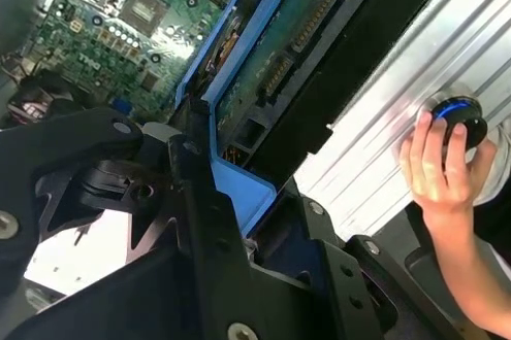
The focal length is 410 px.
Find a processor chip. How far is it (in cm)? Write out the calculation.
Pixel: (142, 12)
Edge pixels: (127, 0), (160, 22)
Size in pixels = sqrt((160 - 127)**2 + (22 - 0)**2) = 40 px
True size ~ 4.1 cm
Distance from the camera = focal length * true size / size in pixels = 410 * 4.1 / 40 = 42.0 cm
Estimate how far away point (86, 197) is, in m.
0.103
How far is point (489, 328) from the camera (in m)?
0.666
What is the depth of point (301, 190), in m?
0.579
